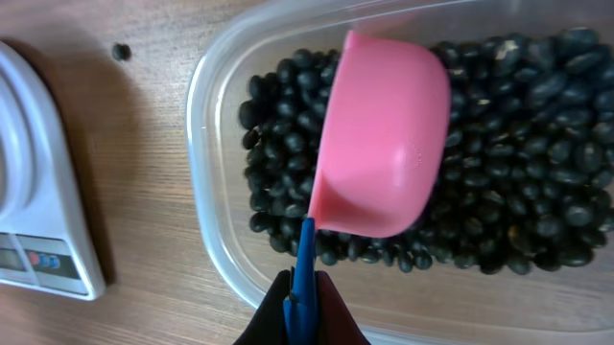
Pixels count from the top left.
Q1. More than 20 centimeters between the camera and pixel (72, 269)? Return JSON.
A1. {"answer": true}

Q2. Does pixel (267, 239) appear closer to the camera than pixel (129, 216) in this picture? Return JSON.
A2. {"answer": true}

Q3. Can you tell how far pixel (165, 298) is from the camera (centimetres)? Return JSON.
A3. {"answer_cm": 25.1}

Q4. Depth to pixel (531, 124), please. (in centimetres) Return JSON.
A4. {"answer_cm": 11.6}

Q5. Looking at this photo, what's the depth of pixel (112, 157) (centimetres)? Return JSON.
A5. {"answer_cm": 23.4}

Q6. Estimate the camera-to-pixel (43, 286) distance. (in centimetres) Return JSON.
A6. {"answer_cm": 28.0}

